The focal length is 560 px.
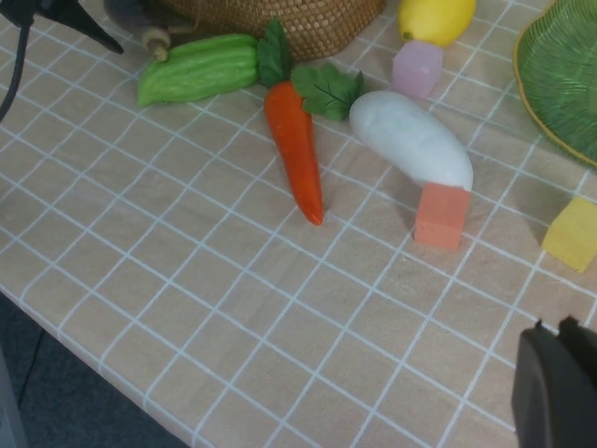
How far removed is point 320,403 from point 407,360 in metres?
0.07

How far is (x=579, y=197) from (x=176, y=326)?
32.2cm

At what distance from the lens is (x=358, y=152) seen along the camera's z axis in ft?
1.67

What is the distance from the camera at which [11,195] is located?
54.5cm

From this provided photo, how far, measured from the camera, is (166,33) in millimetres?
564

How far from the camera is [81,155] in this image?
21.99 inches

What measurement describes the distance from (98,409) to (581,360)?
1.29 meters

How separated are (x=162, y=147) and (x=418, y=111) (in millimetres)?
245

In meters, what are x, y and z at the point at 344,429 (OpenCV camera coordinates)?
(0.032, 0.140, 0.383)

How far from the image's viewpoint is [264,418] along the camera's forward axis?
396 millimetres

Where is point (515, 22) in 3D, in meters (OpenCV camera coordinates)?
(0.222, -0.206, 0.569)

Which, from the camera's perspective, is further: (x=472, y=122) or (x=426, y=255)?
(x=472, y=122)

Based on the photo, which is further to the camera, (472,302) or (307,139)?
(307,139)

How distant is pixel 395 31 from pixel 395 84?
83mm

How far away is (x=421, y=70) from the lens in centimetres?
50.5

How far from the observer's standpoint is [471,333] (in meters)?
0.40

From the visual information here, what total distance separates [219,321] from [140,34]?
1.000 ft

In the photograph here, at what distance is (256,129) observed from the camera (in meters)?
0.54

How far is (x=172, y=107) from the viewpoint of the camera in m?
0.57

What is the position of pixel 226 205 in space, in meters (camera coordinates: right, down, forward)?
(-0.063, -0.016, 0.500)

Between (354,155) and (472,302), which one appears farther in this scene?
(354,155)
